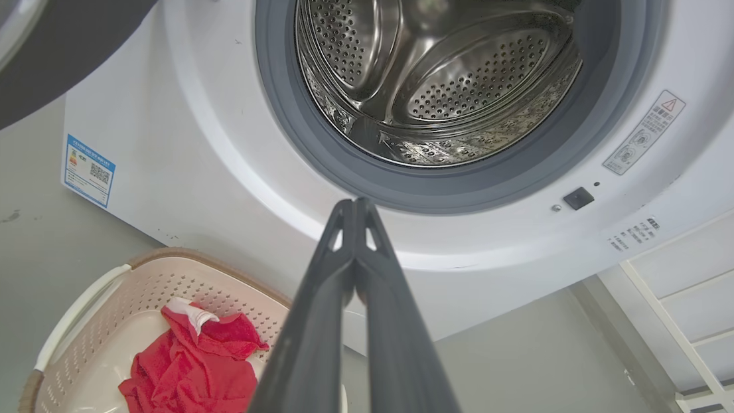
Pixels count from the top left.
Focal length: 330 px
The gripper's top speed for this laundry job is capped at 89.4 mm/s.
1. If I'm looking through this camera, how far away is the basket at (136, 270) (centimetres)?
36.4 cm.
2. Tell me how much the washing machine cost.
The photo doesn't show what the washing machine cost, so I can't tell.
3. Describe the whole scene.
A white front-loading washing machine stands with its door open, showing an empty-looking metal drum. A pale basket with a perforated side holds red cloth and a bit of white on the grey floor nearby. The closed jaws of a dark gripper reach up from the bottom of the view.
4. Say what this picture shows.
A gripper points toward an open front-loading washing machine, with a laundry basket holding red fabric beside it.
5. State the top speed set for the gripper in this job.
The gripper's top speed is capped at 89.4 mm/s.
